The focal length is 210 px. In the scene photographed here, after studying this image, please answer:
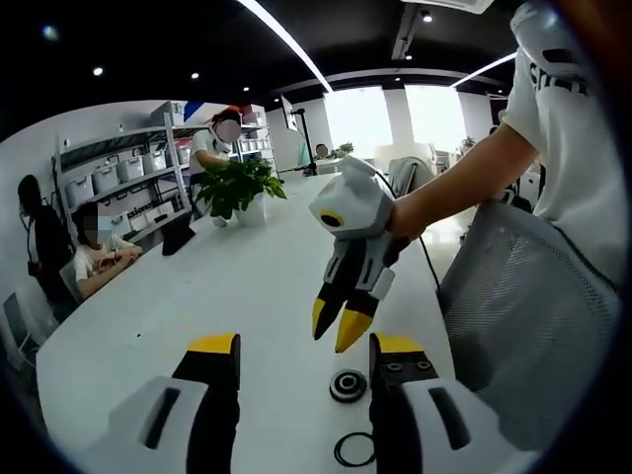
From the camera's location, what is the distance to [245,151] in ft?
11.931

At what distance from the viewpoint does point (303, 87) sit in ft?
14.429

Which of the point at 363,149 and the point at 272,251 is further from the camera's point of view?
the point at 363,149

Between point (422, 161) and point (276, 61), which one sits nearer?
point (422, 161)

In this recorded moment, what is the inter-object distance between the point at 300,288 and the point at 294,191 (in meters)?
1.090

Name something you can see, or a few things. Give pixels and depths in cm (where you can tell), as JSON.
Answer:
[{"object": "wheel", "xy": [349, 386], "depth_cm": 19.4}, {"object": "ring", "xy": [355, 449]}]

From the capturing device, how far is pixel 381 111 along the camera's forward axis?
4.456 m

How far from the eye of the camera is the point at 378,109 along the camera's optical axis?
14.606 ft

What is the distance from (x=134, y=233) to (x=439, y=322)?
2514 mm

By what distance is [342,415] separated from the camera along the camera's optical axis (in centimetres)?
17.4

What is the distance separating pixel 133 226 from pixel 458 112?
23.257 feet

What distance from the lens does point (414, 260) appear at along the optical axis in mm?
429

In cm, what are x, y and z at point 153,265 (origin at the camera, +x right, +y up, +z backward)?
(-66.6, -10.4, -68.8)

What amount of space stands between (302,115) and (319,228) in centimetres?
182.3

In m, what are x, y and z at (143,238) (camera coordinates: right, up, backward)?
(-1.924, 0.020, -1.814)

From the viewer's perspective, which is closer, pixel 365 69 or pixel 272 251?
pixel 272 251

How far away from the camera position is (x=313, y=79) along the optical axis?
3854 millimetres

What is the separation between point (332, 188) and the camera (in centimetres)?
21.1
